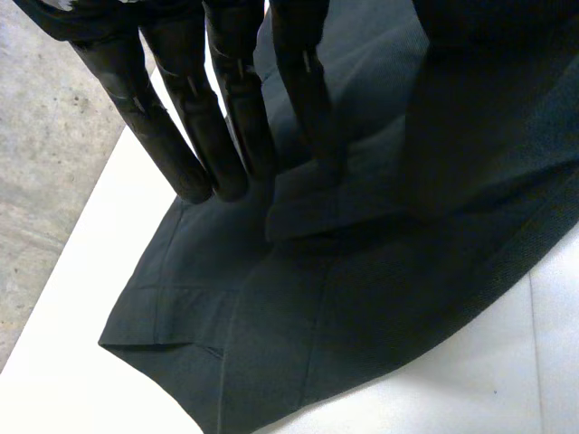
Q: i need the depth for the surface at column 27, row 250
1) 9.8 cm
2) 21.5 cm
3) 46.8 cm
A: 3
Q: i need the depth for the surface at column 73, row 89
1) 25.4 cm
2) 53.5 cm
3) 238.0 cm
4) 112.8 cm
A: 2
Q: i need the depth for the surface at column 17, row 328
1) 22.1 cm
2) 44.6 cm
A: 2
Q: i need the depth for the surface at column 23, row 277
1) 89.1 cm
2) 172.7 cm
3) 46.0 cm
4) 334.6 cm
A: 3
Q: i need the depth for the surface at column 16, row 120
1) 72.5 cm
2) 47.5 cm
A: 2
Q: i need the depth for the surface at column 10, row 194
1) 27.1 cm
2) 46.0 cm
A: 2
